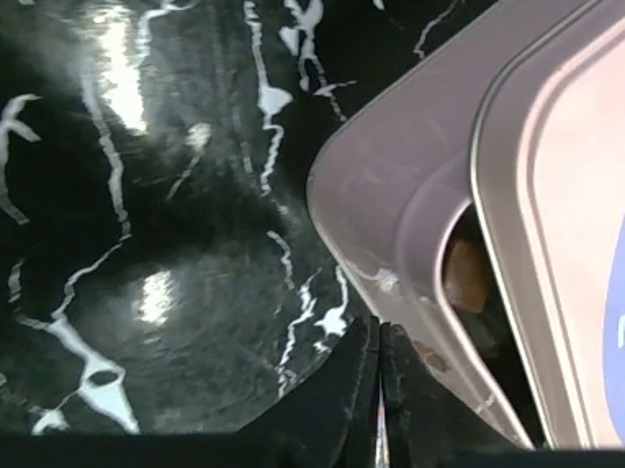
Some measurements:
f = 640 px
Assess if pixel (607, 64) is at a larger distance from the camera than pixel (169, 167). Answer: no
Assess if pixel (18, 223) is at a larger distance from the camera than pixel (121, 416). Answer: no
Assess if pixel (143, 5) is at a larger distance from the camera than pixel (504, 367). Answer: no
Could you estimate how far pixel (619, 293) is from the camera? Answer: 14.5 cm
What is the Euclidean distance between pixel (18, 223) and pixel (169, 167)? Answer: 3.4 cm
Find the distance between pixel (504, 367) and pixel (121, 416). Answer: 10.3 cm
